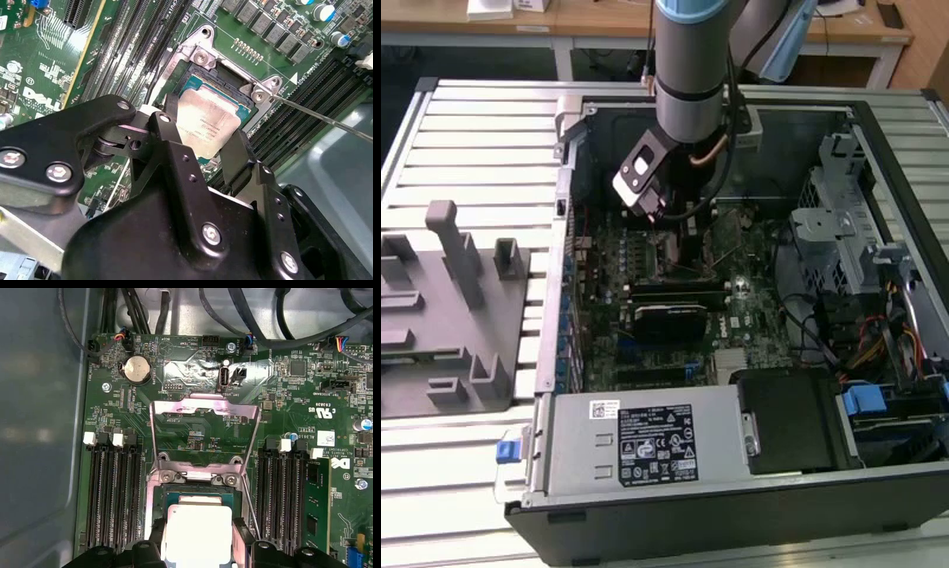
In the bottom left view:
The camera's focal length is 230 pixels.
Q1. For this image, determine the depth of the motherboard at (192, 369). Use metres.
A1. It's about 0.178 metres away.

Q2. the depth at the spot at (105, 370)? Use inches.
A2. It's 7.1 inches away.

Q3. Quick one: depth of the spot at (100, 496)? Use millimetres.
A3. Estimated at 171 millimetres.

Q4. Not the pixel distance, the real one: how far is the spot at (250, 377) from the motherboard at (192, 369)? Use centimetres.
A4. Approximately 4.5 centimetres.

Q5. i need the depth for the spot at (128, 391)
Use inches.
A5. Roughly 7.0 inches from the viewpoint.

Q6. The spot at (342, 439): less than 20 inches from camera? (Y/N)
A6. Y

